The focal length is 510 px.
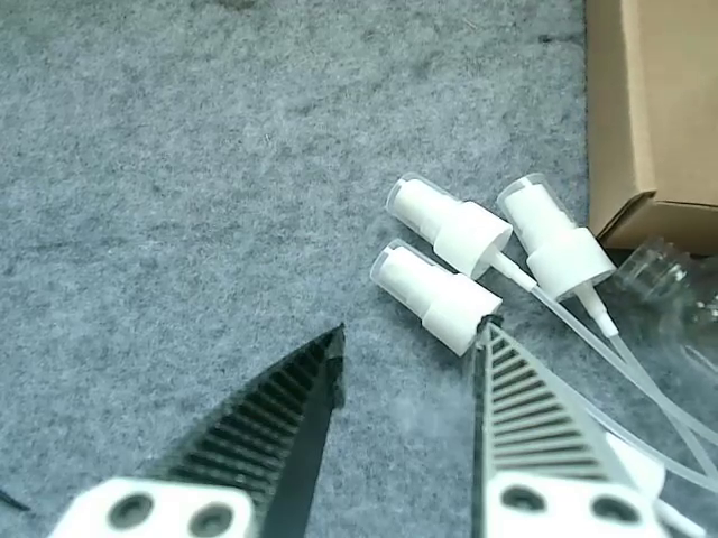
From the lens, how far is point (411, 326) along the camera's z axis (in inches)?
7.01

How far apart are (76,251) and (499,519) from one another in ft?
0.641

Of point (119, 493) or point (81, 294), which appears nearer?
point (119, 493)

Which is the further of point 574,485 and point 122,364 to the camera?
point 122,364

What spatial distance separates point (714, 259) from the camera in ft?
0.558

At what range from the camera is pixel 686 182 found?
0.450ft

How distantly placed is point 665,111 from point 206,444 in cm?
14.7

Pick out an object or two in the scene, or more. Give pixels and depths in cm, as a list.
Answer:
- grey carpet (168,168): 21.2 cm
- loose spray tops (438,297): 16.0 cm

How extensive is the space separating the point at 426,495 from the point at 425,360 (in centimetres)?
4.3

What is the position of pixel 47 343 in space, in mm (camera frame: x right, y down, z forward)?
(-120, 29, 196)

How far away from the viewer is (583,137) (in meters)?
0.190

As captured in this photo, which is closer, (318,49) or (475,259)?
(475,259)

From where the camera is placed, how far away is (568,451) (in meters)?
0.084

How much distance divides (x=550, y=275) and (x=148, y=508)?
0.129 meters

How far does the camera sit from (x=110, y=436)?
0.182m

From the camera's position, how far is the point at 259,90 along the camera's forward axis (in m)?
0.217

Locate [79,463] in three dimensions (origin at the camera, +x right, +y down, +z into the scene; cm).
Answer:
(-9.9, 7.0, 18.1)

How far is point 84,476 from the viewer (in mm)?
179
